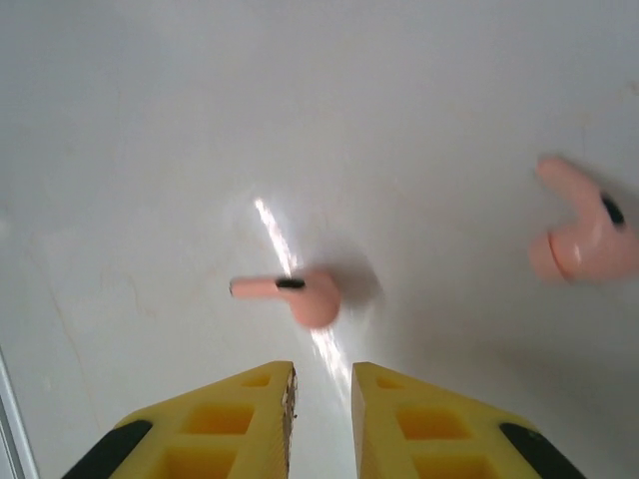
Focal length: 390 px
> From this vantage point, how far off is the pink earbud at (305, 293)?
11.0 cm
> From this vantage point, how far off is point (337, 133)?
12.5 cm
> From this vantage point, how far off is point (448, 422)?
6.9 cm
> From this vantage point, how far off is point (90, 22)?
17.1 cm
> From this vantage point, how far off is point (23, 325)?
19.8 cm
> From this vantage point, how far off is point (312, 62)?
12.7 cm
